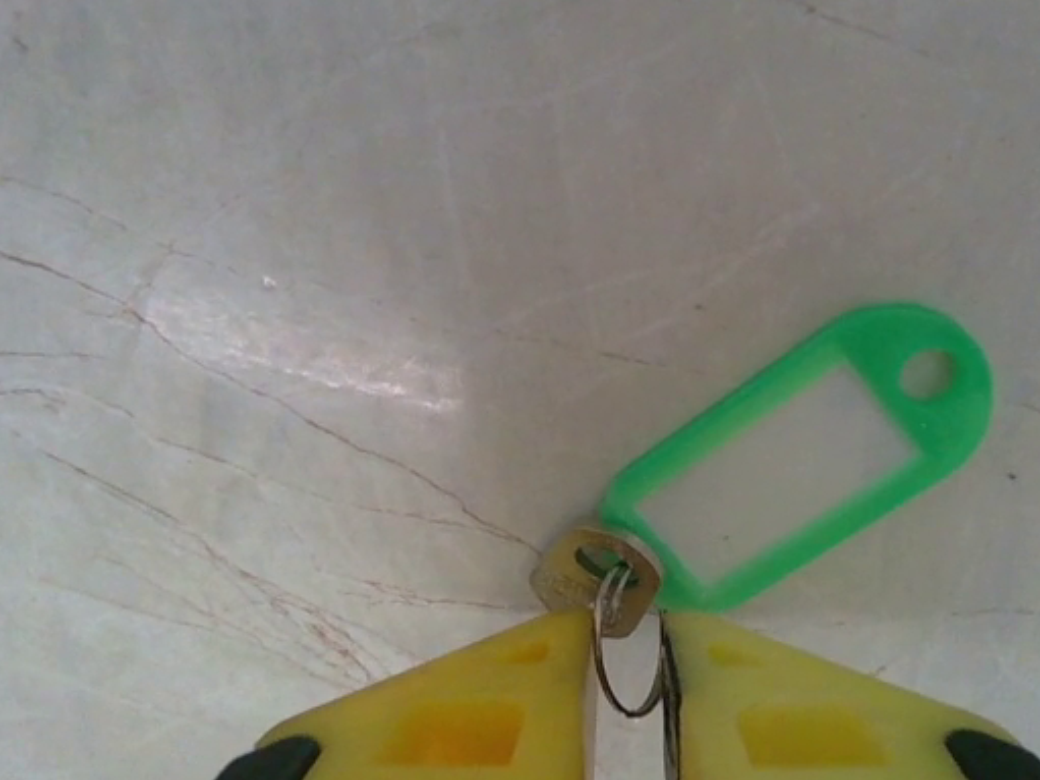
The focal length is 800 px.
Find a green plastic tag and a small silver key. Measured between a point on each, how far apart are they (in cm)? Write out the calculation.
Green plastic tag: at (863, 349), depth: about 8.6 cm
Small silver key: at (570, 573), depth: about 9.8 cm
Difference across the image: about 4.2 cm
Depth difference = 9.8 - 8.6 = 1.2 cm
Total distance = sqrt(difference across the image^2 + depth difference^2) = sqrt(4.2^2 + 1.2^2) = 4.4 cm
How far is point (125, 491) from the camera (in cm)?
9.8
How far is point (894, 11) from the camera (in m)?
0.073
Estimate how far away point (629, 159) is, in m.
0.079
